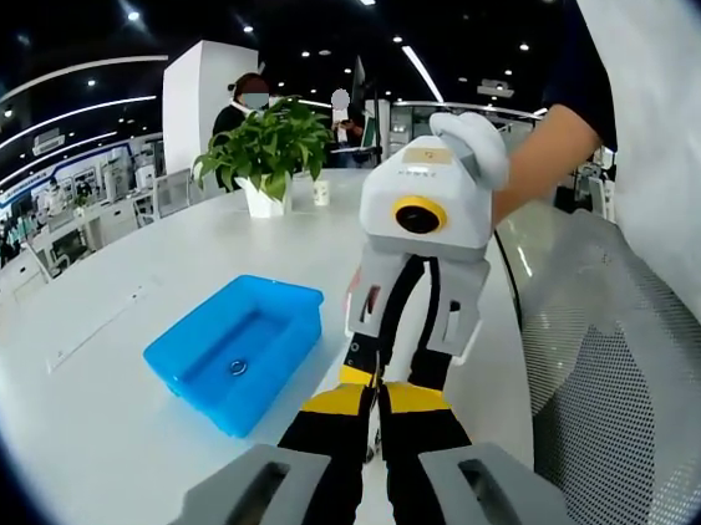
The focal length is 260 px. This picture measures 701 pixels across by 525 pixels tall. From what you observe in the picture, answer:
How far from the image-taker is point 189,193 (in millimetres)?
2237

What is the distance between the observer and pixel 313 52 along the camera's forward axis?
128.46 inches

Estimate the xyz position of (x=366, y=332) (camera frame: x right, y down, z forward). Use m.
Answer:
(0.010, 0.043, 0.158)

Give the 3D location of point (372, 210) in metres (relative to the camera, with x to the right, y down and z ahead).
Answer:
(0.012, -0.027, 0.138)

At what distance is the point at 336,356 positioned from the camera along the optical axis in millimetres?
256

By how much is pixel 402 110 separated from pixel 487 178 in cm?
603.9

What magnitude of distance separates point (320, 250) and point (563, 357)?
0.432 meters

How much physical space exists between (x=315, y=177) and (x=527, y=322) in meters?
0.636

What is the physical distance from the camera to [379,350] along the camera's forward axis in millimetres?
152

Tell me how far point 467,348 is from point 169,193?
272.4cm

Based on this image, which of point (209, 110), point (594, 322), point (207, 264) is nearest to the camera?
point (594, 322)

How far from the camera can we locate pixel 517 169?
191 mm

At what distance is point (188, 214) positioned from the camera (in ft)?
2.906

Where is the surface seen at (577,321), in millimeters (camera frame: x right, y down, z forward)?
(241, 64, 198)

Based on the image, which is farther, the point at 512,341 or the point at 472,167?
the point at 512,341

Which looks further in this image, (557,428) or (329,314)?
(329,314)

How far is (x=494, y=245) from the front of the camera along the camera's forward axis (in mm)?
490

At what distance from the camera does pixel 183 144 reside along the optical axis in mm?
2617

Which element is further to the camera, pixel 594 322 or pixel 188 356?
pixel 188 356

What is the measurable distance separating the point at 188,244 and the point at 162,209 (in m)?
2.039

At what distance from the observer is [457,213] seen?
11.9 cm

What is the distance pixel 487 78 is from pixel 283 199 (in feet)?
18.367

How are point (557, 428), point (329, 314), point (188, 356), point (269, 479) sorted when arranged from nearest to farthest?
1. point (269, 479)
2. point (557, 428)
3. point (188, 356)
4. point (329, 314)
